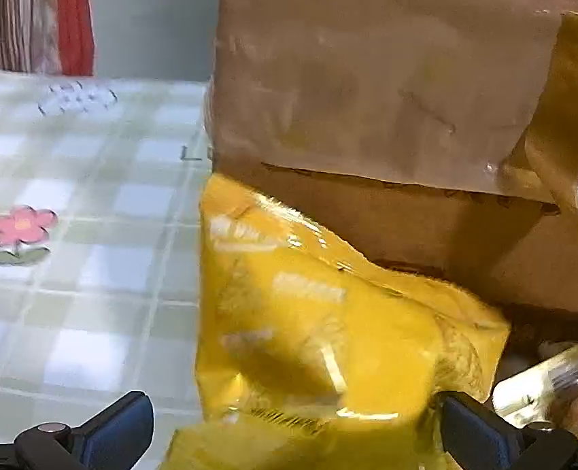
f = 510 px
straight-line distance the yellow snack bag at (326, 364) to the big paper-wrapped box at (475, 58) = 10 cm
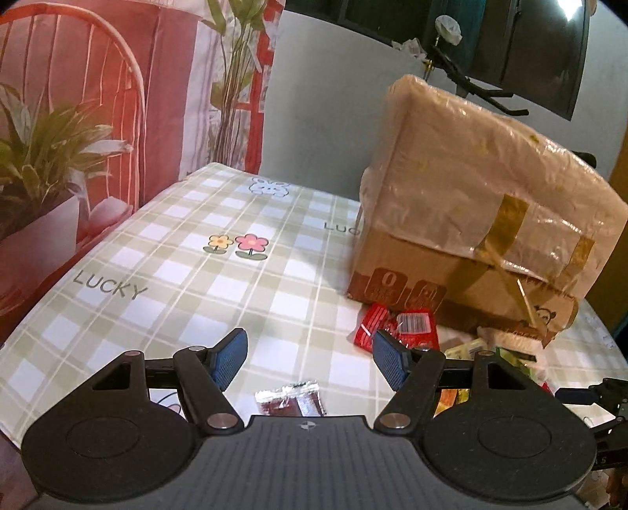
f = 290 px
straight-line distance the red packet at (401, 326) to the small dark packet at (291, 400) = 13 cm
